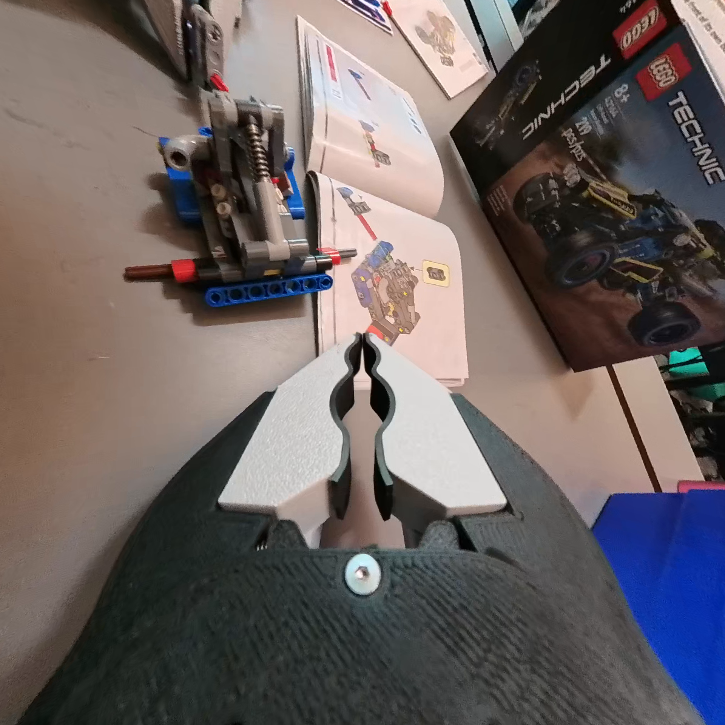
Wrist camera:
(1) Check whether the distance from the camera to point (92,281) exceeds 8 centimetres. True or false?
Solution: True.
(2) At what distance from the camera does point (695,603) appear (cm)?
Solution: 15.6 centimetres.
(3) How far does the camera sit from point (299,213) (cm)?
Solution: 15.2 centimetres.
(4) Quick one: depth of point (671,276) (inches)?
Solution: 8.5 inches.
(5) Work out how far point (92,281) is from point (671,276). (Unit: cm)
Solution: 33.8 centimetres.
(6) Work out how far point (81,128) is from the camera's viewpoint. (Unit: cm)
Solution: 12.5 centimetres.
